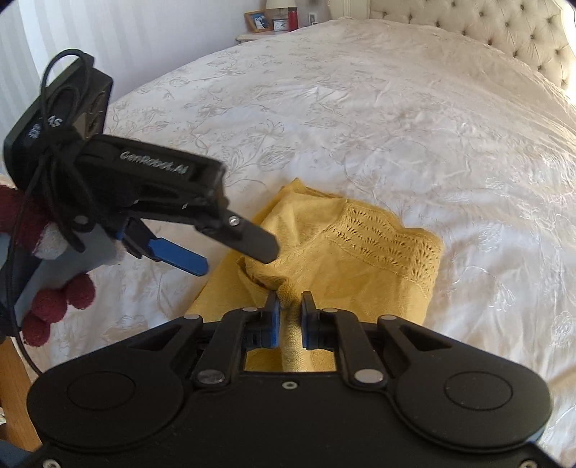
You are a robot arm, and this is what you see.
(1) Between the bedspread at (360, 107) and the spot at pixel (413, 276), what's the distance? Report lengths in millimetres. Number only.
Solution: 418
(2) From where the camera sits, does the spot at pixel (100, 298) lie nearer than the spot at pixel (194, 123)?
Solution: Yes
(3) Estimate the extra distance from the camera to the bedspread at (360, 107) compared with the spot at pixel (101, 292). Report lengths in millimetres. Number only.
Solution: 235
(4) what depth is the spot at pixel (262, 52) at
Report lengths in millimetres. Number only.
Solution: 787
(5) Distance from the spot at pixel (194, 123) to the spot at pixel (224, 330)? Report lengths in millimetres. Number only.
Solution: 533
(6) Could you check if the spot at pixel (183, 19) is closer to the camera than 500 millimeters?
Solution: No
